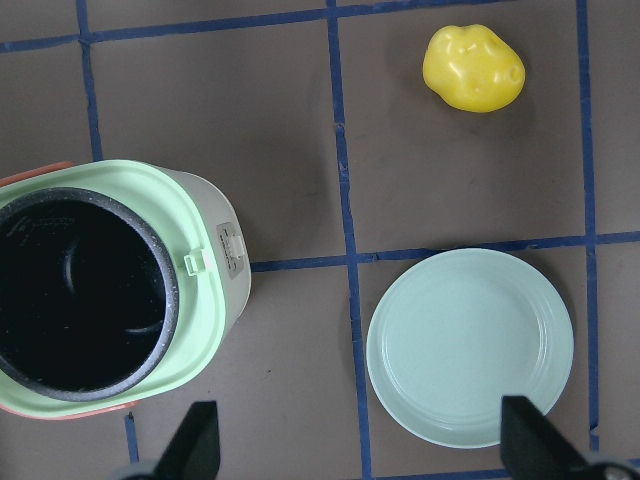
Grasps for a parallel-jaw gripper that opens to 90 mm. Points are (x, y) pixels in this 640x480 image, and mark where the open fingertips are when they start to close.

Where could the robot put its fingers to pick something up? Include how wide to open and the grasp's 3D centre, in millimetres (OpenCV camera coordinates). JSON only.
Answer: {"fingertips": [[436, 109], [501, 36]], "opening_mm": 88, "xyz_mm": [133, -152, 430]}

